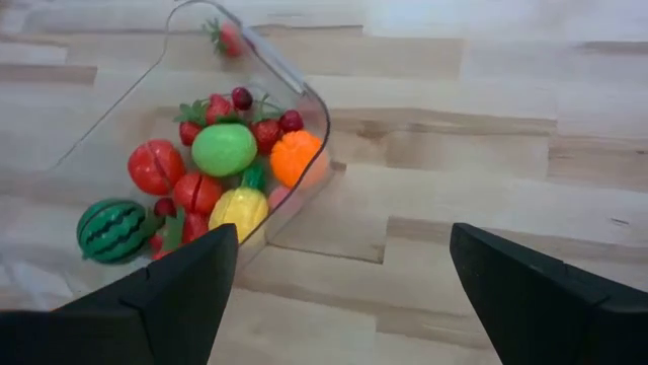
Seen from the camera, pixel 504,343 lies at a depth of 83mm.
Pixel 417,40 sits 323mm from the camera.
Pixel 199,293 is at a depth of 78mm.
